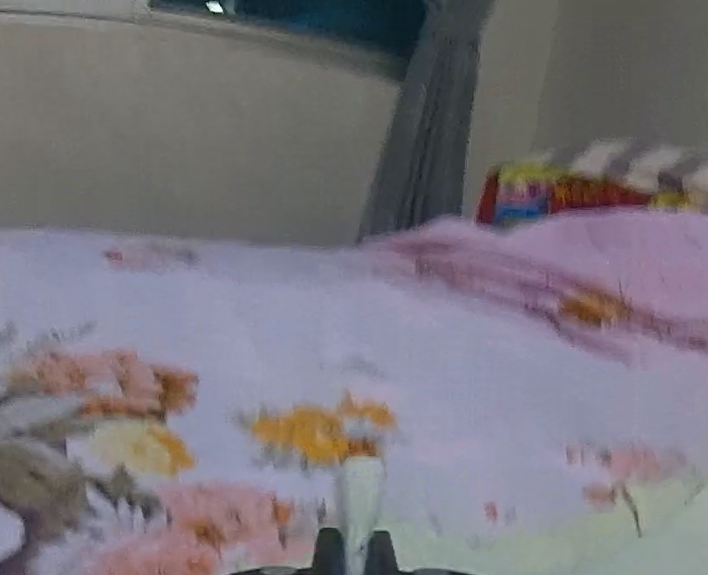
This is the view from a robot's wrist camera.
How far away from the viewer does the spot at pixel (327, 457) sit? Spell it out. thirty-three centimetres
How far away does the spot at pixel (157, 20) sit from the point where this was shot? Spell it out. one hundred forty-one centimetres
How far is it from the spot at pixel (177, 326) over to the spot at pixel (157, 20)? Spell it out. one hundred twenty-one centimetres
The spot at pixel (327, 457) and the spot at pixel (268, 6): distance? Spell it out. one hundred forty-eight centimetres
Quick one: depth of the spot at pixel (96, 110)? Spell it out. one hundred thirty-eight centimetres
